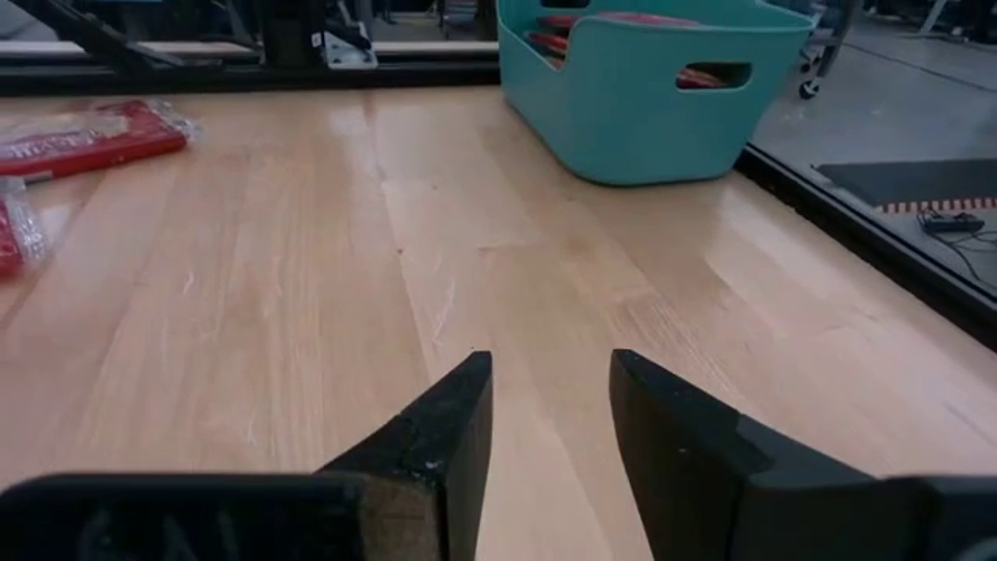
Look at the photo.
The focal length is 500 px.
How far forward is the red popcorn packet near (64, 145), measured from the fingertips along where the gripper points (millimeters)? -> ~266 mm
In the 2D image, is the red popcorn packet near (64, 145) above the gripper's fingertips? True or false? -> true
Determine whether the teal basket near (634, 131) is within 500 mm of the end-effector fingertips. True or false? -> true
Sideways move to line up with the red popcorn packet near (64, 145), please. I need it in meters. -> left by 0.320 m
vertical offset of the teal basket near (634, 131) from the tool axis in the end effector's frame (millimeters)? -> up by 31 mm
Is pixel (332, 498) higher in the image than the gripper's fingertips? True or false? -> false
